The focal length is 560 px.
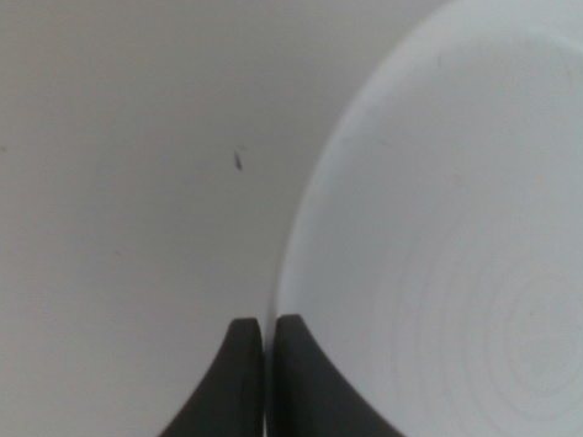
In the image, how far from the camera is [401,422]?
14.3 centimetres

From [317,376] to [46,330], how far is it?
0.188m

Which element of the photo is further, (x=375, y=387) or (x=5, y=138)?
(x=5, y=138)

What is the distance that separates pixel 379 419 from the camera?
7.9 cm

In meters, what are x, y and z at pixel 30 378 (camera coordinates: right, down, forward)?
(-0.113, 0.070, 0.236)

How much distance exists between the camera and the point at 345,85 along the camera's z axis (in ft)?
0.930

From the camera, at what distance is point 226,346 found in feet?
0.327

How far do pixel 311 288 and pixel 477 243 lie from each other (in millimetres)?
45

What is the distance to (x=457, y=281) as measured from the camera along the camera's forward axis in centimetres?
14.6

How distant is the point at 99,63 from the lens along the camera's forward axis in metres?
0.261

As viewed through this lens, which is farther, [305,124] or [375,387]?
[305,124]

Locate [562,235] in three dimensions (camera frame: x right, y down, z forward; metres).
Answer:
(0.071, 0.005, 0.154)

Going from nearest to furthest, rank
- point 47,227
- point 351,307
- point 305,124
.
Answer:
point 351,307 → point 47,227 → point 305,124

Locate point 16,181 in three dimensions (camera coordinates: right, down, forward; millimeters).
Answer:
(-123, -17, 244)

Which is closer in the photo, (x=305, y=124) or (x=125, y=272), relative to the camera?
(x=125, y=272)

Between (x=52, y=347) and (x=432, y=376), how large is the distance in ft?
0.556

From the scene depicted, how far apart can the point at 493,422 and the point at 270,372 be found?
7.1cm

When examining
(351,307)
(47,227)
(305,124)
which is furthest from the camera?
(305,124)

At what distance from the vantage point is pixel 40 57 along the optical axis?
0.843 ft

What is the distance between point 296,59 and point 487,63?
147 millimetres

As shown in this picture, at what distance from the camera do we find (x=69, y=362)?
24.0 centimetres

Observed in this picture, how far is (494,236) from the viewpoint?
0.149 meters

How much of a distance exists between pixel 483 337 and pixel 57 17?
9.21 inches
